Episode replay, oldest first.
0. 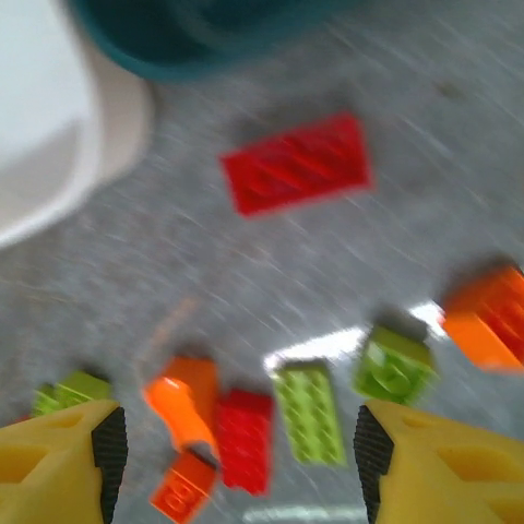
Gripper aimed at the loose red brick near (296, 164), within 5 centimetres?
Yep
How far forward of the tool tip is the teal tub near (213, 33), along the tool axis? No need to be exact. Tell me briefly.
16 centimetres ahead.
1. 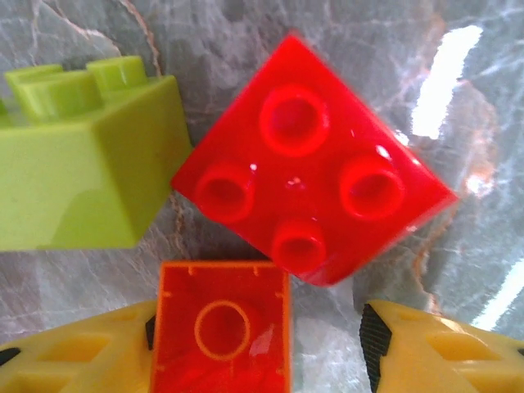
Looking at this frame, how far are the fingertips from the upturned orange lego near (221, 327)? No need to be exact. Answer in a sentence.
It's 2 centimetres.
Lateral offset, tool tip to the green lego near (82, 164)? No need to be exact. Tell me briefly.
Just about 2 centimetres to the left.
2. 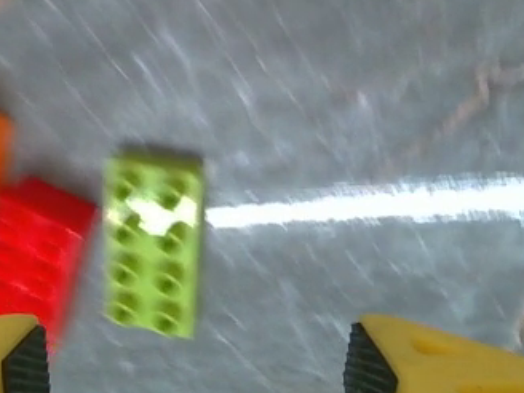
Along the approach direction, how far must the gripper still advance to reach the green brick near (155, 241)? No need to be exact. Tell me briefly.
Something like 10 centimetres.
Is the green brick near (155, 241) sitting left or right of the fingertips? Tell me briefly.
Confirmed: left.
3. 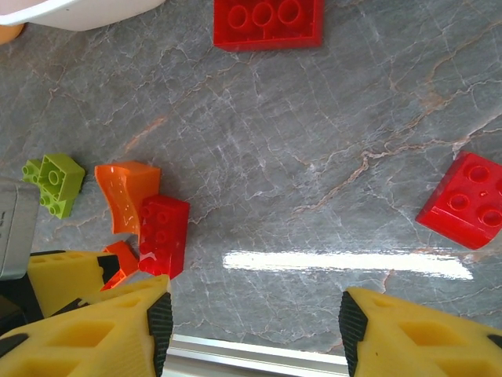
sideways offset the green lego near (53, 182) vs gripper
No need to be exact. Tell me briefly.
For the green lego near (53, 182): 18 centimetres to the left.
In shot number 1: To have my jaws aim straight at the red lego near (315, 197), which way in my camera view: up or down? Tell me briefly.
Up, in the image.
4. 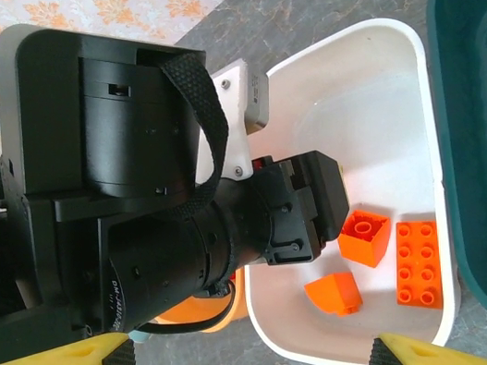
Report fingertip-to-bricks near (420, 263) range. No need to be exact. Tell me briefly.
21 centimetres, roughly.
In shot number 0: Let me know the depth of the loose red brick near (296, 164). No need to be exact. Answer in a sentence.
It's roughly 20 centimetres from the lens.
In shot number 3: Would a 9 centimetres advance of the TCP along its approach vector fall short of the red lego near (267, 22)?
Yep
